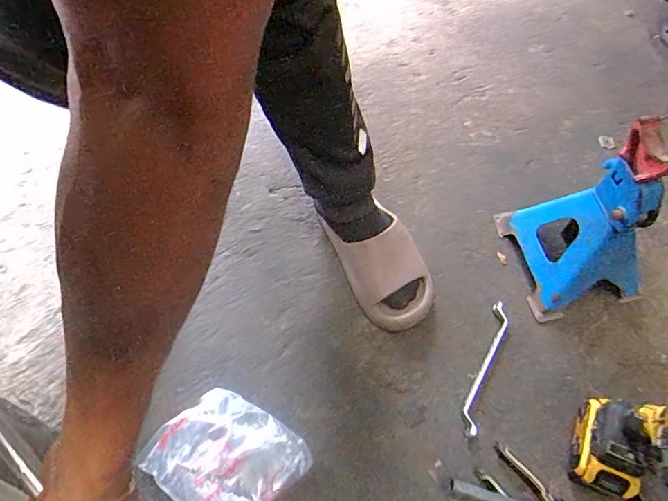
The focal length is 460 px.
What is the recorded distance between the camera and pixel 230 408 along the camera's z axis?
642mm

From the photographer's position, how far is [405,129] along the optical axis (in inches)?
34.49

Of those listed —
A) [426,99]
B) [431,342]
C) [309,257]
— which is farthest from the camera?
[426,99]

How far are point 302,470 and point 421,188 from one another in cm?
49.7

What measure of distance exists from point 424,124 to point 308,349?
0.487 m

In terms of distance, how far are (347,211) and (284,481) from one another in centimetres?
37.5

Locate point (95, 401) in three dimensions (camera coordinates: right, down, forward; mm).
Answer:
(-136, 87, 269)

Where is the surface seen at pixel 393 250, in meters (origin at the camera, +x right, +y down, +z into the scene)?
(0.092, -0.001, 0.691)

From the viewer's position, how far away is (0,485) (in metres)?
0.435

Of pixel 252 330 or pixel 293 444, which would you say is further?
pixel 252 330

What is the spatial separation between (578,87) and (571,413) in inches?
26.13

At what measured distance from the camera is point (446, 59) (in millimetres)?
945

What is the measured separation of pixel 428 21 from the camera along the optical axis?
3.411 ft

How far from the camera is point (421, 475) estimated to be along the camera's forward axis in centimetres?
62.5

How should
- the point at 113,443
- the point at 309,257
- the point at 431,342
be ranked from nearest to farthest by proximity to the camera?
the point at 113,443
the point at 431,342
the point at 309,257

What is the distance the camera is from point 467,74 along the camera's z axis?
0.929 metres

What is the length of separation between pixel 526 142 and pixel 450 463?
1.908 ft

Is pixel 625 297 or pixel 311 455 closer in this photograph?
pixel 311 455

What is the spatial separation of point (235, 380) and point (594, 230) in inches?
22.31

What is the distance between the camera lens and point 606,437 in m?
0.576

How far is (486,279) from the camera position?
744 millimetres

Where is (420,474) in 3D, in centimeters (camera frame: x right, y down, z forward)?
(12.0, 30.9, 62.5)
